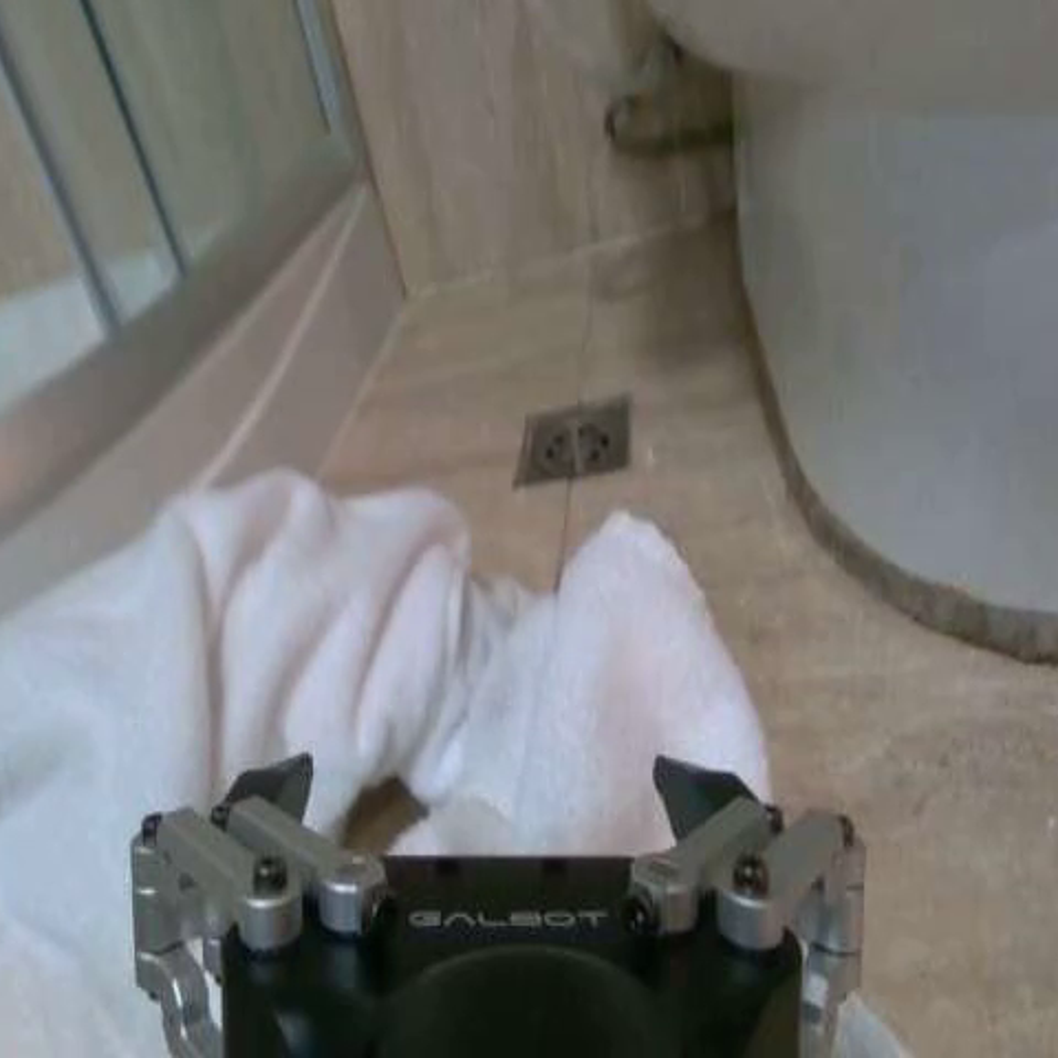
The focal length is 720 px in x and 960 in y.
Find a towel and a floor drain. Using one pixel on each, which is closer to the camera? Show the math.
Towel: pixel (265, 682), depth ~ 38.9 cm
Floor drain: pixel (574, 441), depth ~ 65.6 cm
Compare the depths: 38.9 < 65.6
Closer to the camera: towel
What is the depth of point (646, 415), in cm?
64.8
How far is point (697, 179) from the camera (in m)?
0.86
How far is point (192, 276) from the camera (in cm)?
64.3
